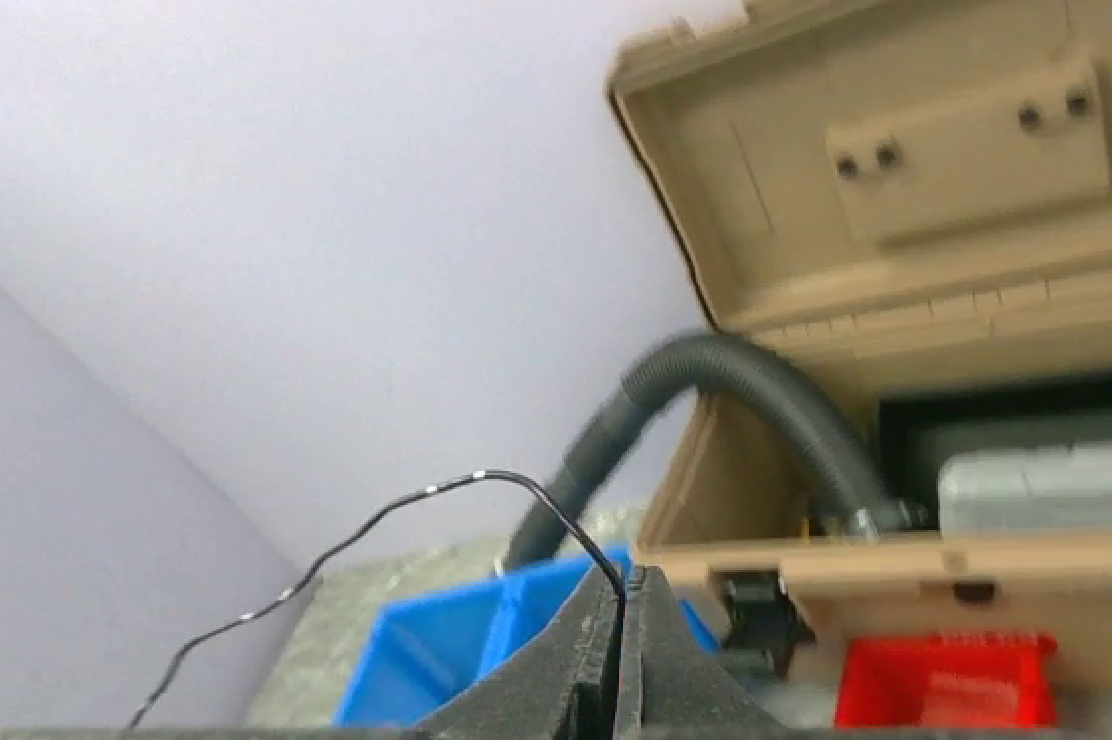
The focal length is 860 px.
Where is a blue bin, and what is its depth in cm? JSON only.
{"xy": [448, 634], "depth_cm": 78.9}
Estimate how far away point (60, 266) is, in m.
0.846
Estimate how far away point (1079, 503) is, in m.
0.502
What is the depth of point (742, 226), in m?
0.687
